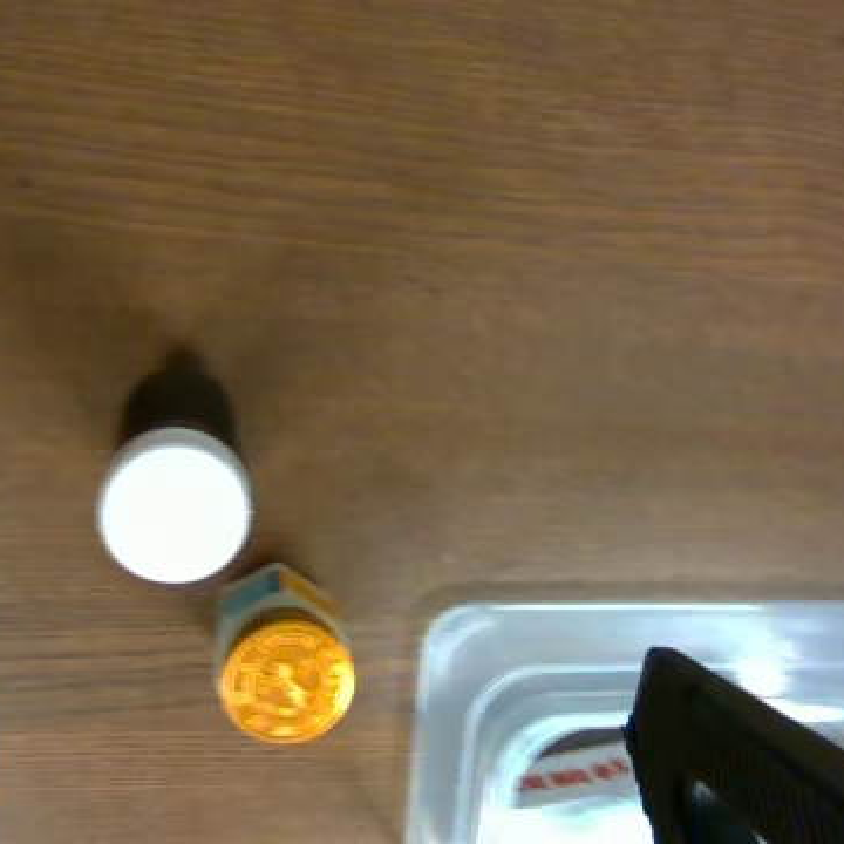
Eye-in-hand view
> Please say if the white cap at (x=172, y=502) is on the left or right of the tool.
Easy: left.
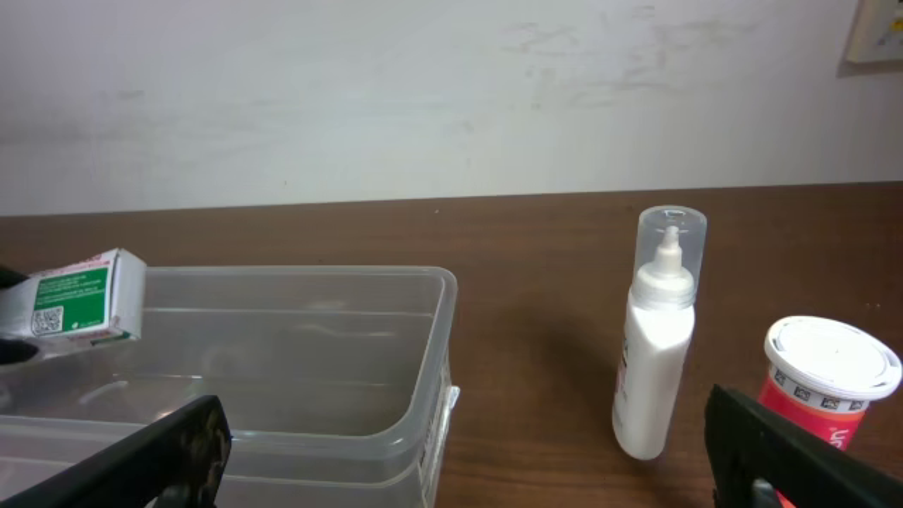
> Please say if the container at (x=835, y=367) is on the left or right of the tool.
Easy: right.
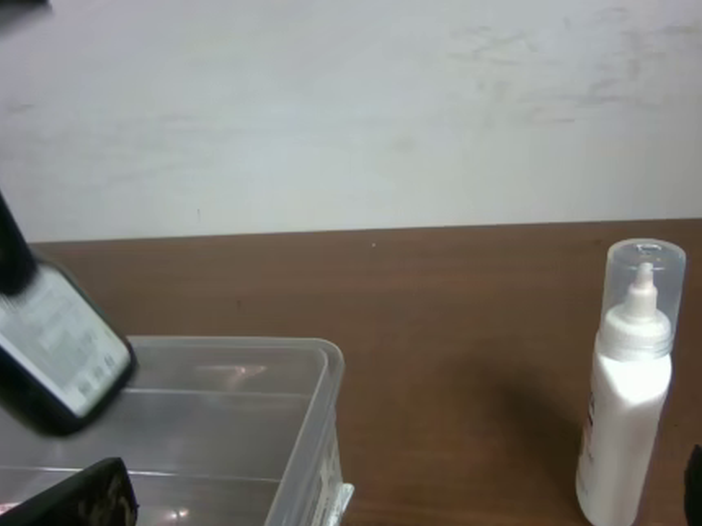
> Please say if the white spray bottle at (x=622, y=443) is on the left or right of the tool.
Easy: right.
